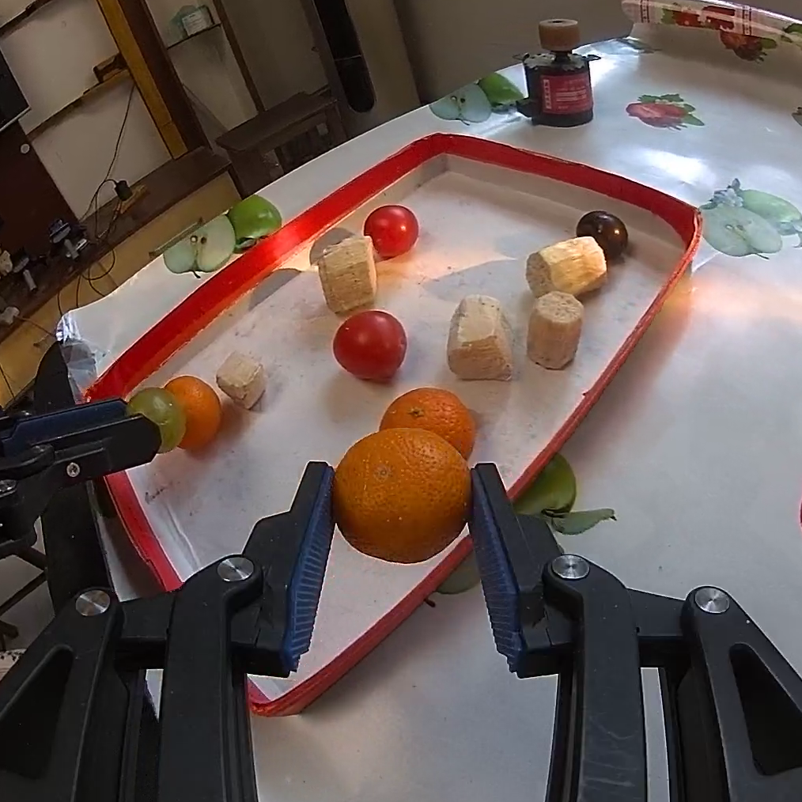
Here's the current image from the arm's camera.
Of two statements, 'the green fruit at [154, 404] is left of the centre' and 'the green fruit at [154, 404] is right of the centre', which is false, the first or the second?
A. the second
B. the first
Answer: A
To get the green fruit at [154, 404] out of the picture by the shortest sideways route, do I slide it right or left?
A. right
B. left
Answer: B
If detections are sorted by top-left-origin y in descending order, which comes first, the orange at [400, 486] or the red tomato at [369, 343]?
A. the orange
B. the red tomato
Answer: A
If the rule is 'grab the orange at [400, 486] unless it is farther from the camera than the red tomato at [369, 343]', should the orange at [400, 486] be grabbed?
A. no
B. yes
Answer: B
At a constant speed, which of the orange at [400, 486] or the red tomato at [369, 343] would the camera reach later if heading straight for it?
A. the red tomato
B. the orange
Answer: A
